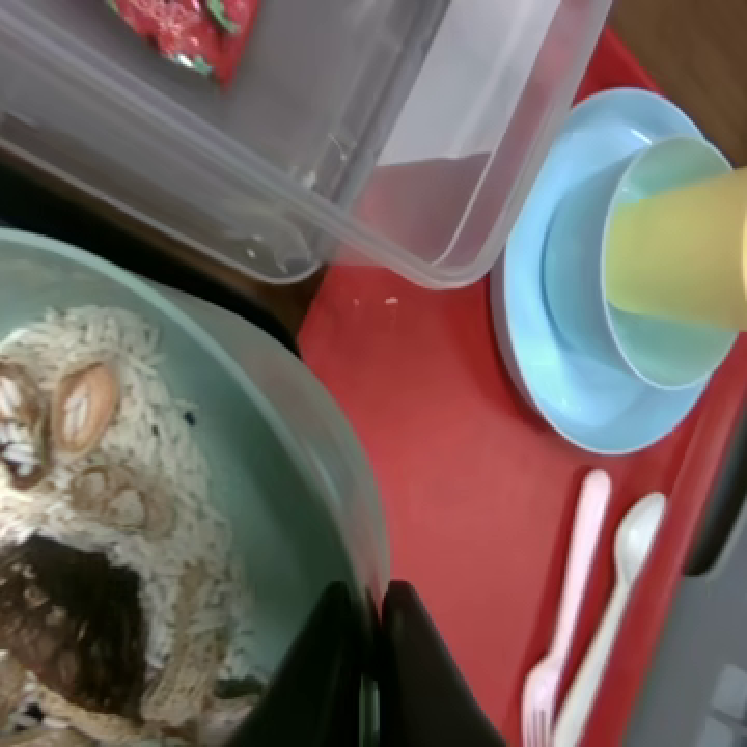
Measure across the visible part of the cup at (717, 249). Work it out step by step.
True size: about 6.5 cm
Opposite edges: (717, 177), (717, 326)
Size in the image = 326 - 177 = 149 px
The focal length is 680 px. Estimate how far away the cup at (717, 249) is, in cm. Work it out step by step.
Depth = focal length * true size / size in the image = 680 * 6.5 / 149 = 29.7 cm
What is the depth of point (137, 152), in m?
0.230
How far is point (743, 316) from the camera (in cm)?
28.4
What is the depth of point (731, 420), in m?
0.422
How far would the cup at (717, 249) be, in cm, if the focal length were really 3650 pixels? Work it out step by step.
Depth = focal length * true size / size in the image = 3650 * 6.5 / 149 = 159.2 cm
